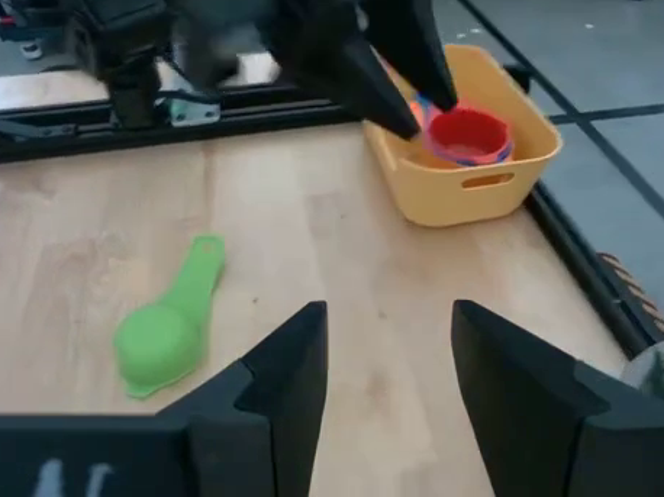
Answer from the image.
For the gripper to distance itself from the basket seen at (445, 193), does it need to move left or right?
left

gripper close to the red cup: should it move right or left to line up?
right

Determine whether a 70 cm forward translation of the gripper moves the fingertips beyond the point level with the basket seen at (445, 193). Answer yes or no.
Yes.

